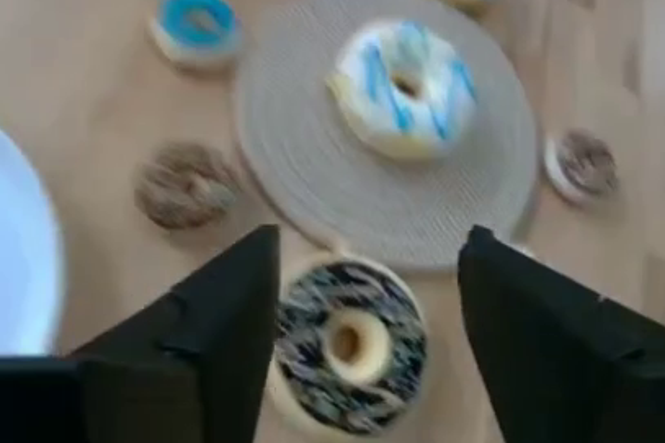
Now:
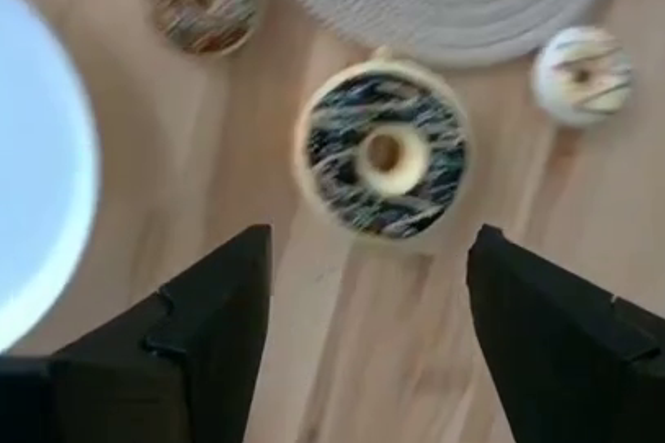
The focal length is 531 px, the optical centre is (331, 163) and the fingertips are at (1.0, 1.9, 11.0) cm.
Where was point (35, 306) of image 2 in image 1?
out of view
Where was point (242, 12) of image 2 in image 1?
[224, 198]
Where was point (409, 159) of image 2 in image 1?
[372, 349]
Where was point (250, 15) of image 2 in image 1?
[231, 203]
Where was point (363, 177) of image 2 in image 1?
[329, 362]
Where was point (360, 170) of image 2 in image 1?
[326, 354]
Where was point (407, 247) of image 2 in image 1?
out of view
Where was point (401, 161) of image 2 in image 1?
[362, 352]
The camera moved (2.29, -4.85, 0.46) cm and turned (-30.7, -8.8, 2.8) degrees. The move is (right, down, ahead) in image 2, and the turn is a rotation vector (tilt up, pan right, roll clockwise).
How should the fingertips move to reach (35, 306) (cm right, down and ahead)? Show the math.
In image 1: out of view, so can't triangulate
Depth ≈ 21.8 cm
Right of the camera ≈ -12.3 cm
Down from the camera ≈ 5.9 cm
From the fingertips = (right, down, depth) - fingertips = (-12.3, 5.9, 21.8) - (1.0, 1.9, 11.0) = (-13.3, 4.0, 10.8) cm
Between the fingers? no
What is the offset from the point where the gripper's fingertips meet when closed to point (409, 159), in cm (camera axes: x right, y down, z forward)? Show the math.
In image 1: (372, 349)
Lens distortion: small
Without the rotation = (372, 349) rotated by (30.7, 8.8, -2.8) degrees = (456, 52)
Shift in y = 52 - 159 = -107 px
Pixels from centre = 52 - 163 = -111 px
Depth = (focal length × move down - pixels from centre × move ahead) / shift = (531 × (-4.85) - (-111) × 0.46) / (-107) = (-2575.35 - (-51.06)) / (-107) = -2524.29 / (-107) = 23.6 cm
Right of the camera = (x - centre x) × depth / focal length = (409 - 331) × 23.6 / 531 = 3.5 cm
Down from the camera = (y - centre y) × depth / focal length = (159 - 163) × 23.6 / 531 = -0.2 cm
From the fingertips = (right, down, depth) - fingertips = (3.5, -0.2, 23.6) - (1.0, 1.9, 11.0) = (2.5, -2.1, 12.6) cm
Between the fingers? no
